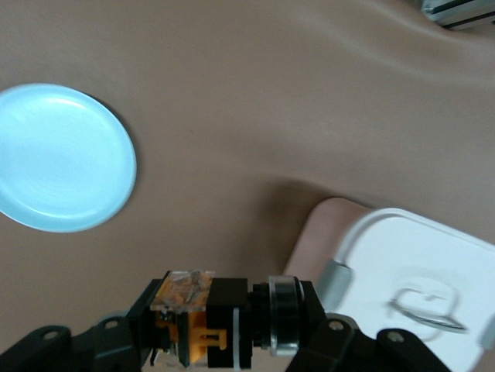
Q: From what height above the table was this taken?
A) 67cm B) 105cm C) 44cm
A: C
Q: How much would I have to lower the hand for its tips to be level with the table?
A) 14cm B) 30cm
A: B
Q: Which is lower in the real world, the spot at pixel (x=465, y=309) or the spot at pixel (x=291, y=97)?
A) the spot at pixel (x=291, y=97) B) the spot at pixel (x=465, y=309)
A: A
